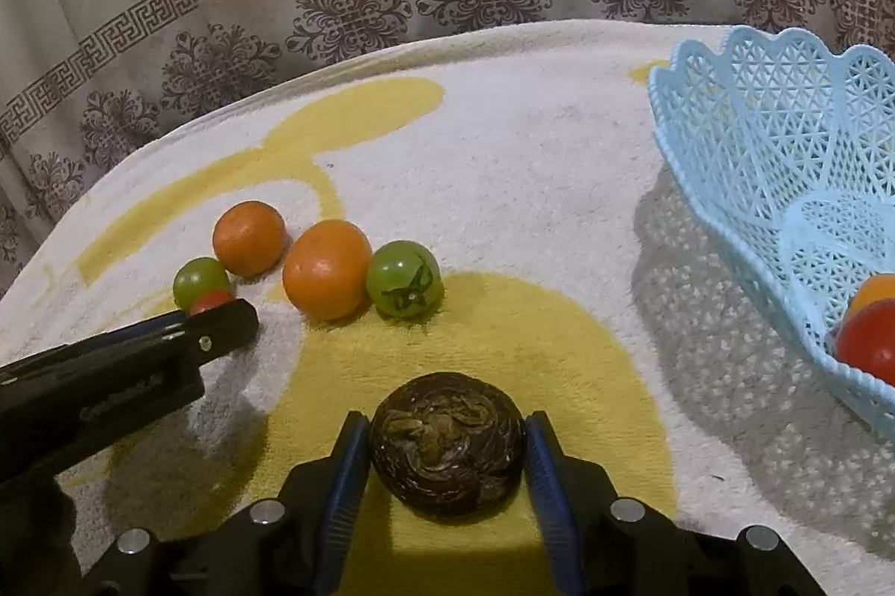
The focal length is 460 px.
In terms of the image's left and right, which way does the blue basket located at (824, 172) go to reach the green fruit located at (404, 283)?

left

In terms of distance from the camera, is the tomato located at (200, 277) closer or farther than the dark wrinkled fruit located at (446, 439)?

farther

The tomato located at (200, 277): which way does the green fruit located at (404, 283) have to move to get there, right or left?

left

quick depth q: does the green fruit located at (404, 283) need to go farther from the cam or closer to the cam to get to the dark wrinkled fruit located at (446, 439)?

closer

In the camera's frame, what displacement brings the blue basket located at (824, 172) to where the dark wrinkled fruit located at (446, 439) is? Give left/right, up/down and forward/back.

0.170m to the left / 0.093m down / 0.040m back

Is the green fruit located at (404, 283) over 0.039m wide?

no

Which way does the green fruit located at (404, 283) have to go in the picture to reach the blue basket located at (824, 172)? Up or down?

up

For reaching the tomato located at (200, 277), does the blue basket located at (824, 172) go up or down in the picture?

down

